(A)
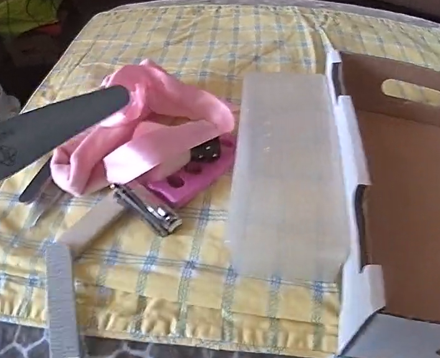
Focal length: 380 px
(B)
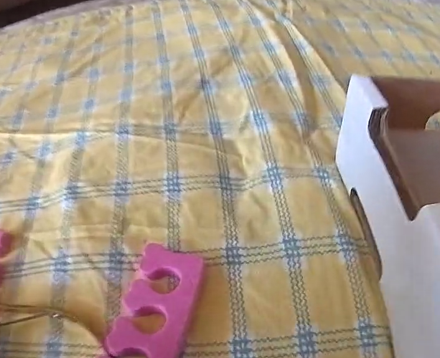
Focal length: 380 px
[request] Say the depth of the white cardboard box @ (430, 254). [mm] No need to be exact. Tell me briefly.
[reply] Roughly 120 millimetres.
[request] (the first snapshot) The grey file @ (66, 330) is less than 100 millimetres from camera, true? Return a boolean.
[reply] False
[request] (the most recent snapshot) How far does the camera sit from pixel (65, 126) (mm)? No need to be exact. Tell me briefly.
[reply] Looks like 251 millimetres.
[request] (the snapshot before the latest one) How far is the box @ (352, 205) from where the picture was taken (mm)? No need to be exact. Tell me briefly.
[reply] Roughly 220 millimetres from the viewpoint.
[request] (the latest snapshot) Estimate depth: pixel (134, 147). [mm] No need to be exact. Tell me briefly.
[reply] Around 229 millimetres.
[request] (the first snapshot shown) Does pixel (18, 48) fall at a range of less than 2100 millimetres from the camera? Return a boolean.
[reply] True
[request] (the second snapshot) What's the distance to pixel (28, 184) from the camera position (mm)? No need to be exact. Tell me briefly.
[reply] Close to 218 millimetres.
